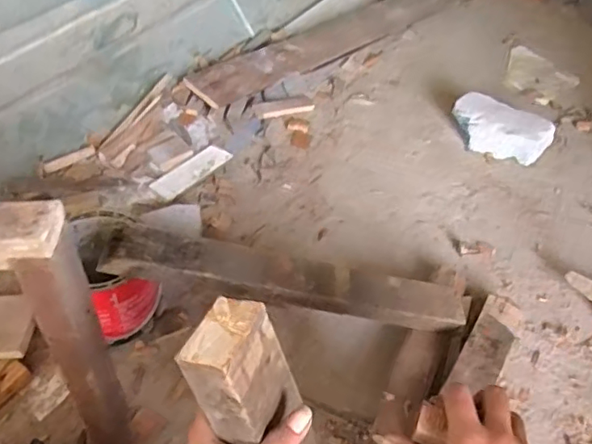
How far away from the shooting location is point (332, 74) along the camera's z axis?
4.640ft

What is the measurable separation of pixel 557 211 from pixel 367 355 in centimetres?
53.8

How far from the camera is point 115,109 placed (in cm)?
124.3

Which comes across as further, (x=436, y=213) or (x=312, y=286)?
(x=436, y=213)

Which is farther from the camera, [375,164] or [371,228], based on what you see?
[375,164]

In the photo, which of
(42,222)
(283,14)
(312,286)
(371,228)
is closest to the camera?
(42,222)

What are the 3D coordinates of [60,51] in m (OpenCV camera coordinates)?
(-0.481, -0.349, 1.183)

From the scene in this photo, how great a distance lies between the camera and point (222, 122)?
1.269 metres

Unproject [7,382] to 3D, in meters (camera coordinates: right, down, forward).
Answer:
(-0.412, 0.229, 0.830)

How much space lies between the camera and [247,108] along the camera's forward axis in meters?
1.287

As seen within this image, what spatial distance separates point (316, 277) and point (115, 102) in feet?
2.202

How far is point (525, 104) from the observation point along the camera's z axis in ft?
4.530

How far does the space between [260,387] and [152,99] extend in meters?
1.005

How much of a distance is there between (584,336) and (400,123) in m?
0.600

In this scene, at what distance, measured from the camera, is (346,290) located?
0.849 metres

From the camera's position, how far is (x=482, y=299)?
0.984m

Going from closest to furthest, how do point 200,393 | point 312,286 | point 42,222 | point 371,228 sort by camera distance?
point 200,393
point 42,222
point 312,286
point 371,228

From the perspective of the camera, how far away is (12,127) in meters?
1.095

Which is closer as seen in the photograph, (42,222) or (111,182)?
(42,222)

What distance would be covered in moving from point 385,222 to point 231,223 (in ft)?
0.957

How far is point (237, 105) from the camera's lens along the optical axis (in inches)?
50.57

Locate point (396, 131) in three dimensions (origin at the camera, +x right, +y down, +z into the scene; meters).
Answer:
(0.227, -0.202, 1.294)

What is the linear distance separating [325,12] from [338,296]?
100.6 cm
